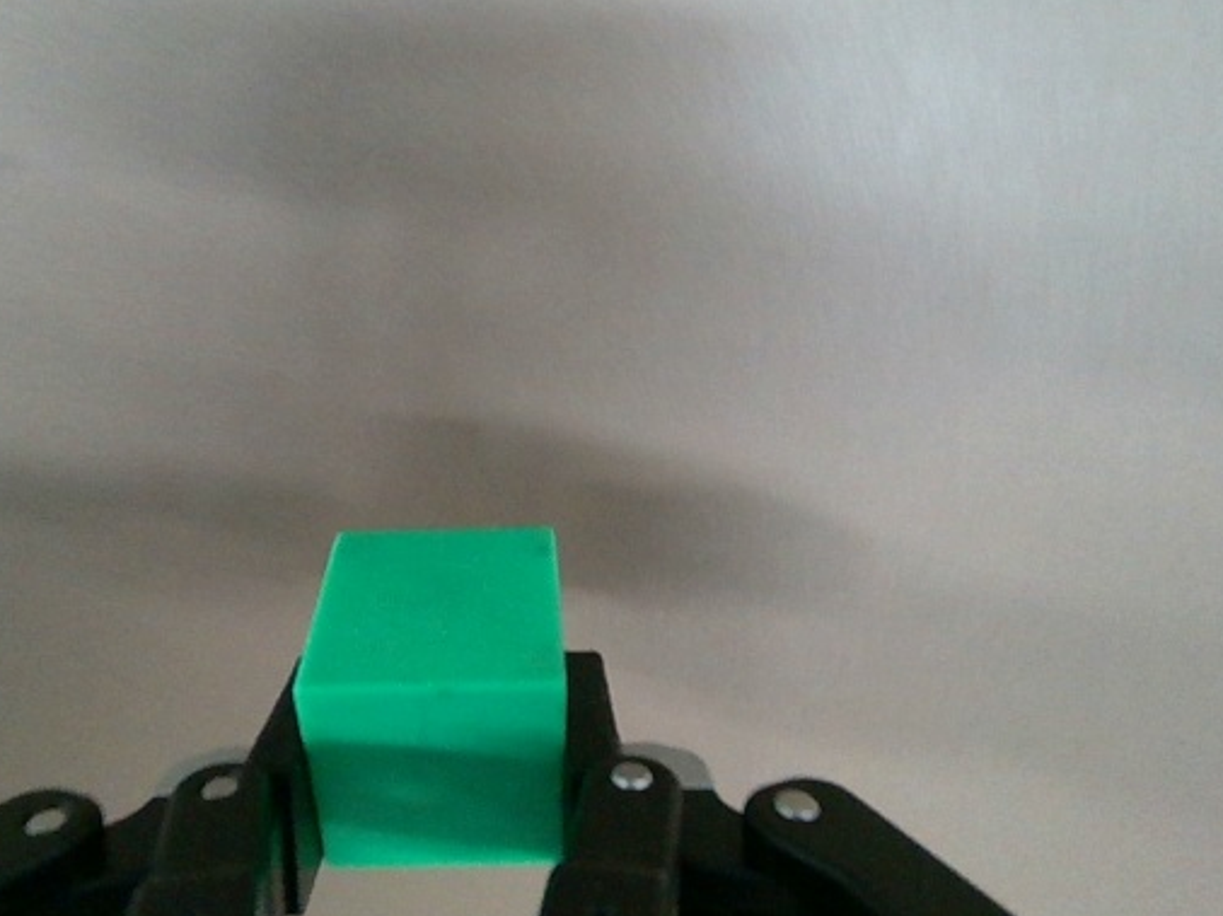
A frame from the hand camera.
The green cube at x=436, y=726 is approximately 3.6 cm in width.
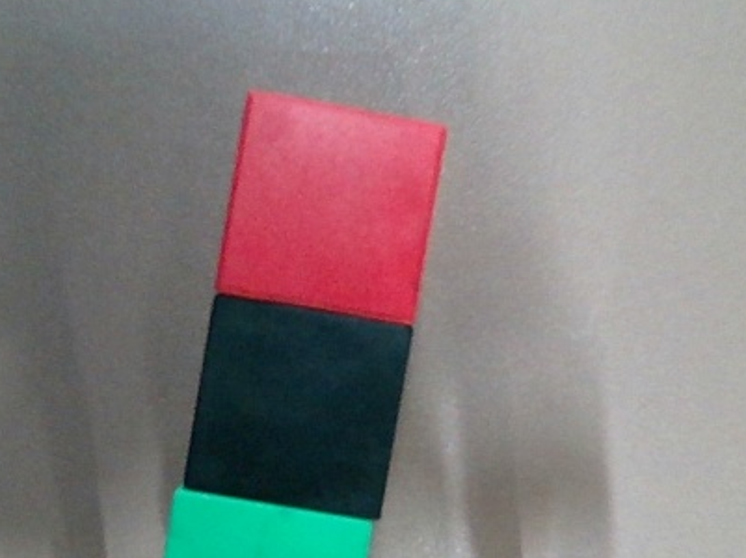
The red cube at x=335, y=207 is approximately 3.2 cm in width.
